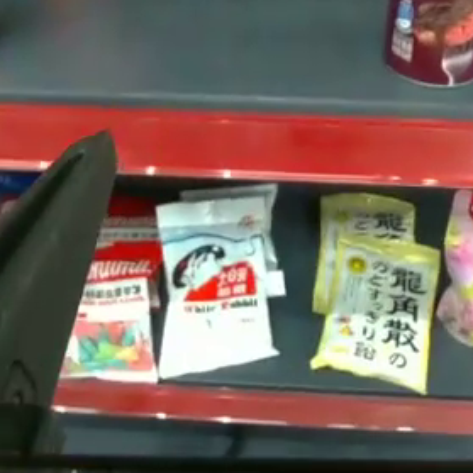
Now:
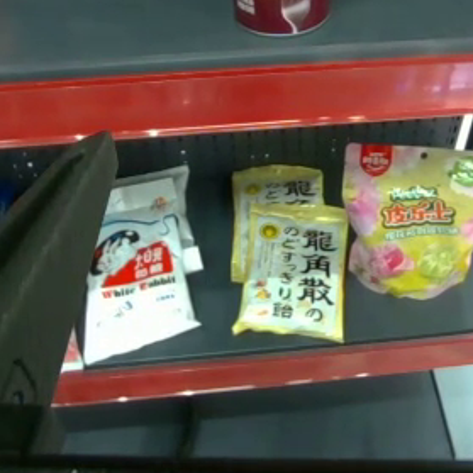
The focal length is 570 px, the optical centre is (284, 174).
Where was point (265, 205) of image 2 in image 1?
[353, 236]
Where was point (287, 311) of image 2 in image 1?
[369, 352]
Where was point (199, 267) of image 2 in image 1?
[281, 292]
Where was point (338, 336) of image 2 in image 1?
[420, 386]
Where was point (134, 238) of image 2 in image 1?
[220, 254]
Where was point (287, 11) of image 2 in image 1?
[448, 61]
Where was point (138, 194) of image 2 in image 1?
[227, 208]
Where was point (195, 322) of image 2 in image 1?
[274, 350]
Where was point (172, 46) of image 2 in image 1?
[317, 86]
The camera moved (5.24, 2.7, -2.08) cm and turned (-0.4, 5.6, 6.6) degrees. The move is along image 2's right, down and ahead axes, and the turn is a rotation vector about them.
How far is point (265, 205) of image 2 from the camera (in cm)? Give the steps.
Same point in image 1: (353, 236)
Lens distortion: small
Corrected for the turn = (353, 236) rotated by (0.4, -5.6, -6.6) degrees = (303, 226)
Parallax in x = 303 - 265 = 38 px
Pixels from centre = 303 - 284 = 19 px
Depth = (focal length * move right - pixels from centre * move ahead) / parallax = (570 * 5.24 - 19 * (-2.08)) / 38 = (2986.8 - (-39.52)) / 38 = 3026.32 / 38 = 79.6 cm
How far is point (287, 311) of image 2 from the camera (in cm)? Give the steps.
Same point in image 1: (369, 352)
Lens distortion: small
Corrected for the turn = (369, 352) rotated by (0.4, -5.6, -6.6) degrees = (332, 338)
Parallax in x = 332 - 287 = 45 px
Pixels from centre = 332 - 284 = 48 px
Depth = (focal length * move right - pixels from centre * move ahead) / parallax = (570 * 5.24 - 48 * (-2.08)) / 45 = (2986.8 - (-99.84)) / 45 = 3086.64 / 45 = 68.6 cm
